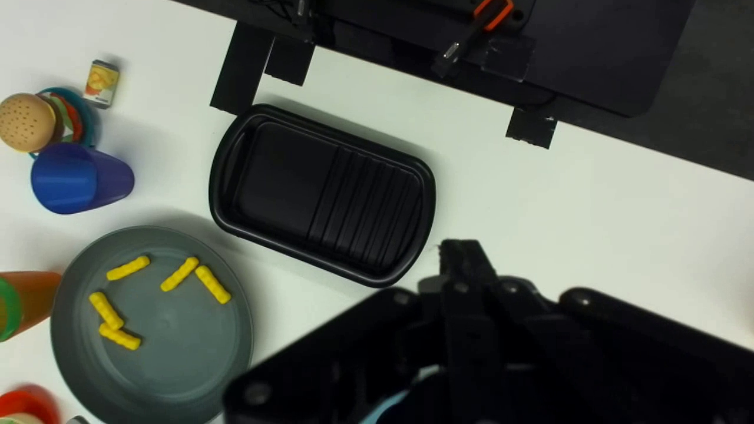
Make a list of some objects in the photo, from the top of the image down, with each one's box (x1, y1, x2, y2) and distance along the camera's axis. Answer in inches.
- light blue object: [29, 87, 98, 159]; 21.1 in
- black rectangular tray: [209, 105, 435, 288]; 20.0 in
- blue plastic cup: [31, 143, 134, 214]; 18.5 in
- gray round plate: [51, 227, 252, 424]; 21.0 in
- yellow toy french fry: [107, 256, 150, 281]; 20.9 in
- yellow toy french fry: [160, 257, 199, 292]; 20.5 in
- yellow toy french fry: [195, 266, 231, 304]; 20.4 in
- orange cup: [0, 271, 61, 342]; 19.1 in
- yellow toy french fry: [89, 292, 124, 330]; 20.9 in
- yellow toy french fry: [99, 323, 141, 350]; 20.8 in

